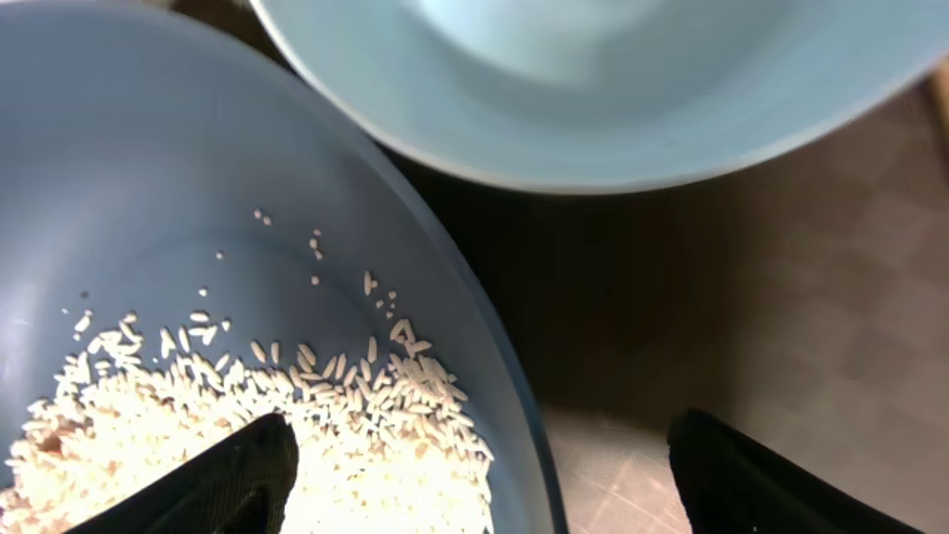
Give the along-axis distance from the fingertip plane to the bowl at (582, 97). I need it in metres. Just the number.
0.044
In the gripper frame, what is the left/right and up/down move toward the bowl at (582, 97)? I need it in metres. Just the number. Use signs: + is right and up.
[+0.024, +0.059]
